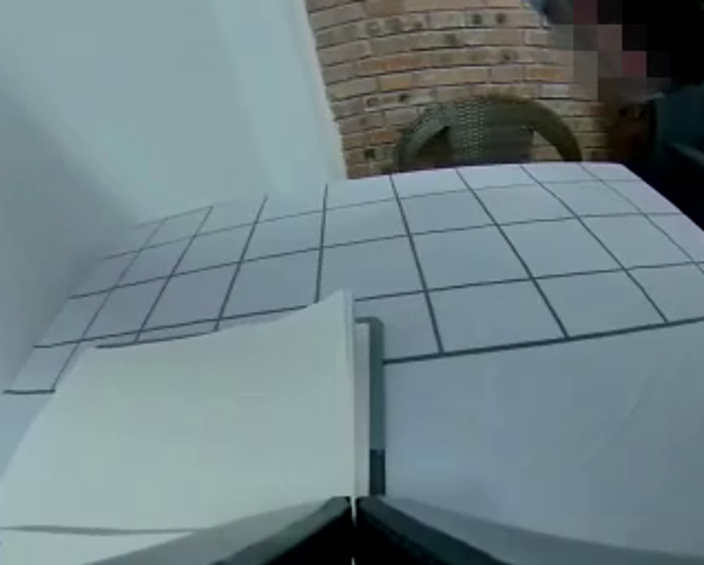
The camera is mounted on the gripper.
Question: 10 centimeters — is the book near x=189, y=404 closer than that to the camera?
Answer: no

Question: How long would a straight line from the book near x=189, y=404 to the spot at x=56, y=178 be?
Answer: 33.4 centimeters or so.

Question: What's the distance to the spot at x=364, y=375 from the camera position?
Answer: Somewhere near 16.4 centimeters.

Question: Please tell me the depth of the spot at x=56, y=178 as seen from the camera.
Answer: Depth: 29.9 centimeters.

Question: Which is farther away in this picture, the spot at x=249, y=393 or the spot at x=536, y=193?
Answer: The spot at x=536, y=193, I'd say.

